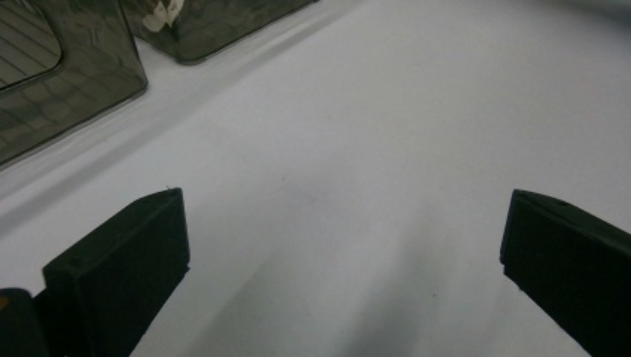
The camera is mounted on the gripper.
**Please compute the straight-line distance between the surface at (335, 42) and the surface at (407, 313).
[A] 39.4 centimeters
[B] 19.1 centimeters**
B

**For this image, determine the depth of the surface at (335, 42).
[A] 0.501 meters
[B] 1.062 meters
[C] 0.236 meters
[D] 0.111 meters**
C

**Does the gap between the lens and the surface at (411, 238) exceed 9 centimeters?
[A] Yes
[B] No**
A

